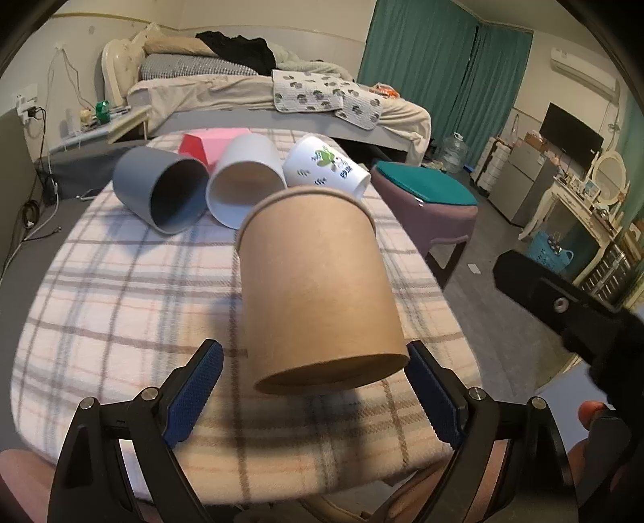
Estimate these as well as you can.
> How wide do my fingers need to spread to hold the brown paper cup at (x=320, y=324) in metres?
~0.061 metres
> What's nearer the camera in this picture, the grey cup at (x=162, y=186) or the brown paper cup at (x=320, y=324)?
the brown paper cup
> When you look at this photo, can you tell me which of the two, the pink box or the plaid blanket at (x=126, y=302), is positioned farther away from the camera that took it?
the pink box
